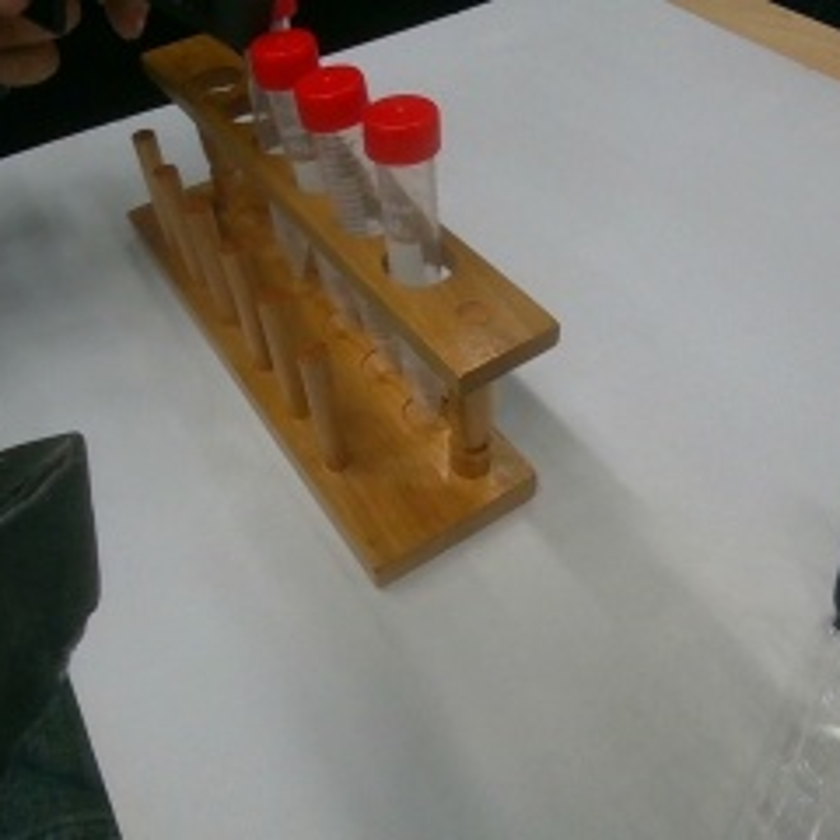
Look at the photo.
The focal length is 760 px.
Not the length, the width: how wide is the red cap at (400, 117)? 1.9cm
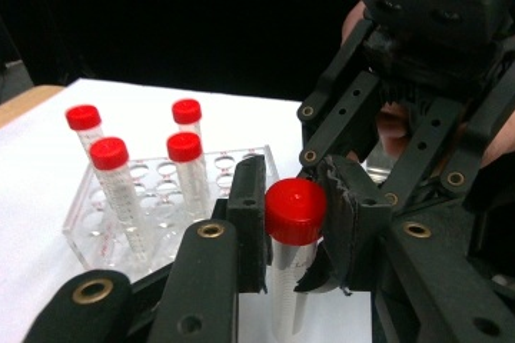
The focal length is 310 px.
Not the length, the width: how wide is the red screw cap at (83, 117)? 2.0cm
